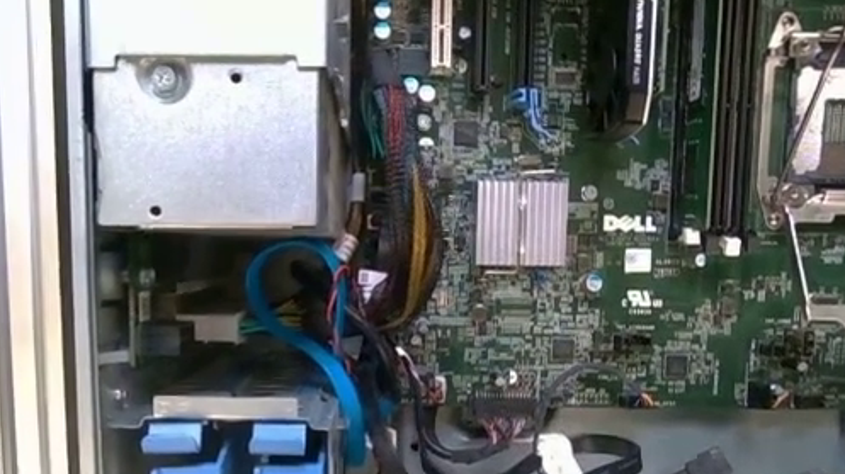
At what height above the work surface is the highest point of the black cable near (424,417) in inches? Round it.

It reaches 1 inch.

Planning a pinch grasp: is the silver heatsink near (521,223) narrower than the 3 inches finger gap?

yes

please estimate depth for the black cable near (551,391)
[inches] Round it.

13 inches.

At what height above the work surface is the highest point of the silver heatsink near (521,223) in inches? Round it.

It reaches 1 inch.

